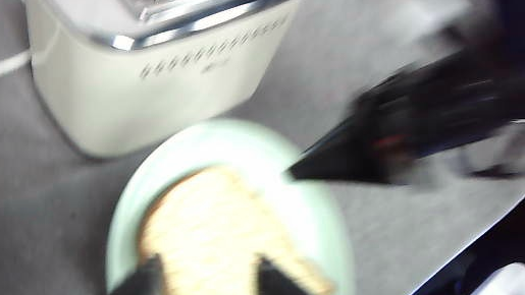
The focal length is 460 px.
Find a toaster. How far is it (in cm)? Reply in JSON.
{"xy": [150, 64], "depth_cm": 37.3}
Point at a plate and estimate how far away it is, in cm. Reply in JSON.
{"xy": [302, 226], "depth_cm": 47.3}
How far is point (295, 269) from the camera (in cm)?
38.0
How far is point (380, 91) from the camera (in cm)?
33.0
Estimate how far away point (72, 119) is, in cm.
44.0
